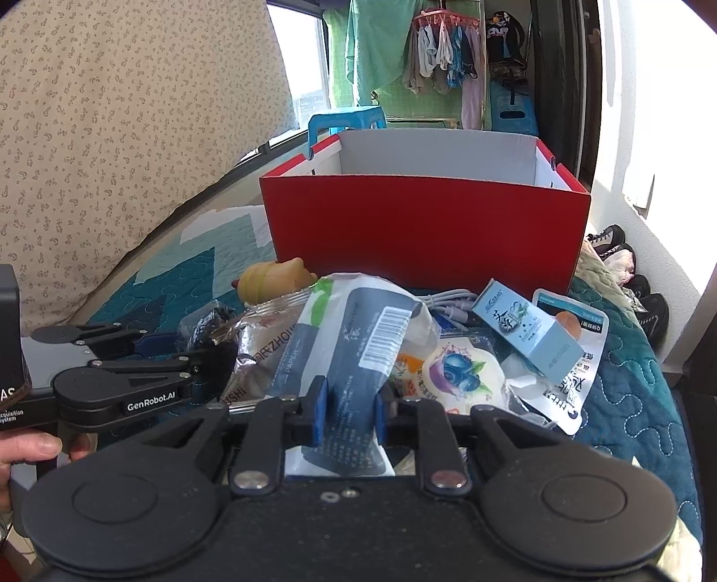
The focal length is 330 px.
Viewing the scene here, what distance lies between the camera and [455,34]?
122.7 cm

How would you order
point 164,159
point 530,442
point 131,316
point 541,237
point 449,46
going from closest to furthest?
1. point 530,442
2. point 541,237
3. point 131,316
4. point 164,159
5. point 449,46

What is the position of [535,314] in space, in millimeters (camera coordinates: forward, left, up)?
(194, -119, -5)

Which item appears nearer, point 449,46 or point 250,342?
point 250,342

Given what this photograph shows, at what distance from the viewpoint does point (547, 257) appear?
238 millimetres

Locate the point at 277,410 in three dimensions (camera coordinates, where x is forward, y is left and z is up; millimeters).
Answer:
(87, 20, -28)

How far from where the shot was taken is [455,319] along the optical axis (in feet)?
0.835

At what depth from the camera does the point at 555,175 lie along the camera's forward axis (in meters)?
0.265

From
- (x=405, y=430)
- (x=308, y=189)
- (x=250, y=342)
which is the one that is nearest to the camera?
(x=405, y=430)

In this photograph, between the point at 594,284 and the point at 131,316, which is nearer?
the point at 594,284

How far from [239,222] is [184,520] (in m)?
0.493

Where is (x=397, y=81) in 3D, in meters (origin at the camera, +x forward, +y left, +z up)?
(1.582, -0.262, 1.281)

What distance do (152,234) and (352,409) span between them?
97.4cm

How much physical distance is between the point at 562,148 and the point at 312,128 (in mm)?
1331

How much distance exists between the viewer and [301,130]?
1.832 metres

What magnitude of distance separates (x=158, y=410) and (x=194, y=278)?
24.1 centimetres

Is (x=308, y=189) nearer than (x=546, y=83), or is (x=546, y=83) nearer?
(x=308, y=189)

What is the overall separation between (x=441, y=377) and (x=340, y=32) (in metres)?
2.260

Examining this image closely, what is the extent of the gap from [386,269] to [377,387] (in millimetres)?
185

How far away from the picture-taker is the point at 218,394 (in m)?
0.226

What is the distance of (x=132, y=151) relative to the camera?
668 millimetres

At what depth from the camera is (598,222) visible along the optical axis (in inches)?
35.10

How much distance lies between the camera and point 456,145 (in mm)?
386
